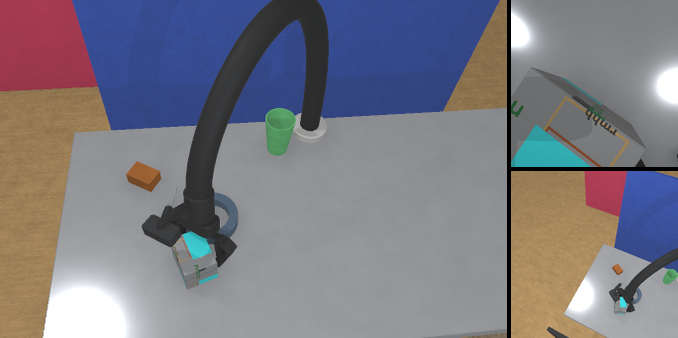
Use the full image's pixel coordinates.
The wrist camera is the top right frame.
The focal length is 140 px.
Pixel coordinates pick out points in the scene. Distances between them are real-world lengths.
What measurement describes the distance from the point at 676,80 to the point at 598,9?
0.361ft

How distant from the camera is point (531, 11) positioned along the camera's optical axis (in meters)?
0.16

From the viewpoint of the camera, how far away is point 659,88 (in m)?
0.14

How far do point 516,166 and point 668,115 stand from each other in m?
0.13

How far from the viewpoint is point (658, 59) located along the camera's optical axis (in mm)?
139

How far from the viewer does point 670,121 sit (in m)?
0.13

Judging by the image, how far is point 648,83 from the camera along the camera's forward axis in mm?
138

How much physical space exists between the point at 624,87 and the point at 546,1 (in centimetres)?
13.0

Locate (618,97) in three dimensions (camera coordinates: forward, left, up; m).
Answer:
(0.141, -0.024, -0.015)

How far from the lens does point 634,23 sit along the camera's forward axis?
0.14 m

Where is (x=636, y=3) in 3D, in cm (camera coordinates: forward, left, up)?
(14.6, -4.4, 8.4)

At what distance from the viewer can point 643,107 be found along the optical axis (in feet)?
0.45

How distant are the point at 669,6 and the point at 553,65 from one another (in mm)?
135

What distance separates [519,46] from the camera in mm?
160

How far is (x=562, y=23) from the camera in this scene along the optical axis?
0.511ft

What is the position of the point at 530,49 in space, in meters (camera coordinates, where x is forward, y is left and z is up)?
(0.158, 0.073, 0.039)
